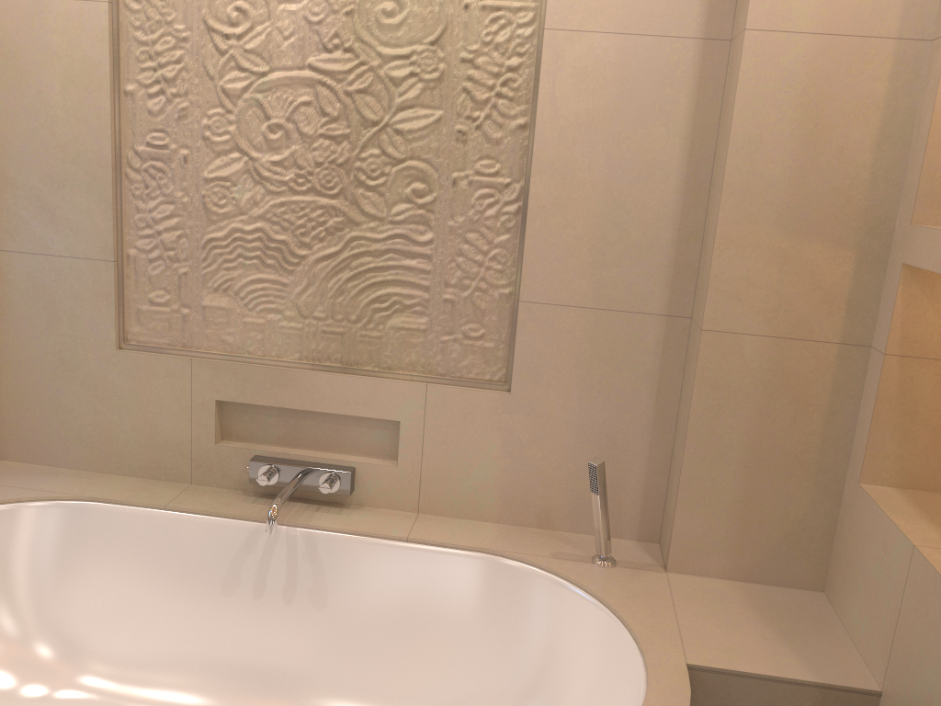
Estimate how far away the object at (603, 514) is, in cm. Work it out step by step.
Edge pixels: (600, 461), (604, 566)
True size: about 25.1 cm
Size in pixels = sqrt((604 - 600)^2 + (566 - 461)^2) = 105 px
Focal length: about 810 px
Distance = focal length * true size / size in pixels = 810 * 25.1 / 105 = 193.6 cm
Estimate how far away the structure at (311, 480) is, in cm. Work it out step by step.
Edge pixels: (249, 478), (354, 478)
True size: about 26.9 cm
Size in pixels = 354 - 249 = 105 px
Distance = focal length * true size / size in pixels = 810 * 26.9 / 105 = 207.5 cm
